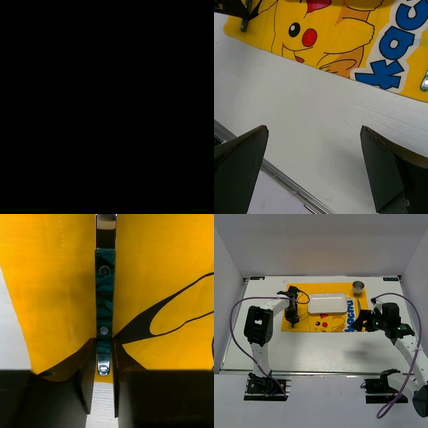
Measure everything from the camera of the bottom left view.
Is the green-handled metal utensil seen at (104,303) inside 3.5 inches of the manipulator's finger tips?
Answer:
Yes.
